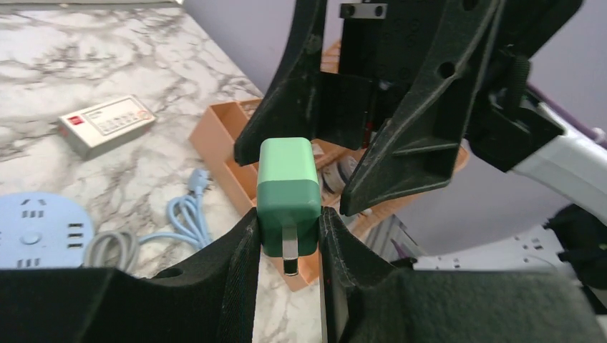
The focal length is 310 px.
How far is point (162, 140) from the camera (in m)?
0.511
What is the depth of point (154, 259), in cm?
40.6
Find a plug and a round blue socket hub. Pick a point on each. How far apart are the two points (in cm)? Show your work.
Plug: pixel (199, 178), depth ≈ 47.5 cm
Round blue socket hub: pixel (47, 231), depth ≈ 32.6 cm
Offset across the image ≈ 12.4 cm
Depth offset = 47.5 - 32.6 = 14.9 cm
Total distance = √(offset across the image² + depth offset²) = √(12.4² + 14.9²) = 19.4 cm
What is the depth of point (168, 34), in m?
0.662
